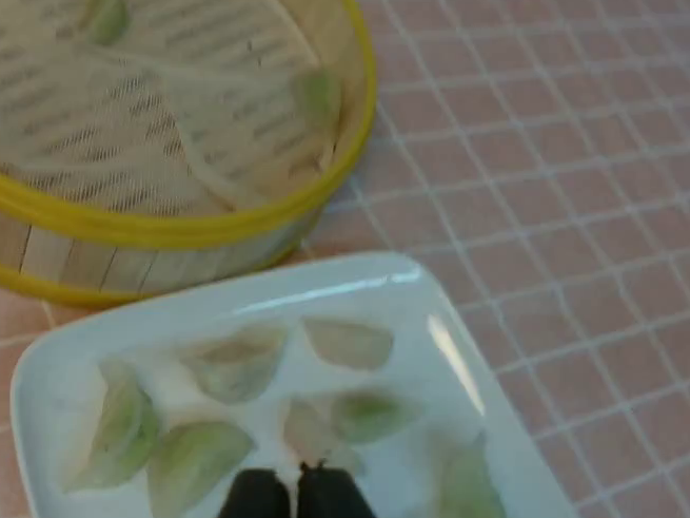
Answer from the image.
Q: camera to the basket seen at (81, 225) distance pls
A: 38 cm.
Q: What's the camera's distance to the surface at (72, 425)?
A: 39 cm.
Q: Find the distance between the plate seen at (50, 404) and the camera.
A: 38 cm.
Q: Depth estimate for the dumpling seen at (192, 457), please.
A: 40 cm.
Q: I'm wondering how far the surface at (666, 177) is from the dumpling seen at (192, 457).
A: 42 cm.
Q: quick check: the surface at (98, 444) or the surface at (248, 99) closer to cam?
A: The surface at (98, 444).
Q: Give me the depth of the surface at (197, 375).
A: 43 cm.
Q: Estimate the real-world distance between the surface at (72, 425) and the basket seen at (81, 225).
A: 8 cm.
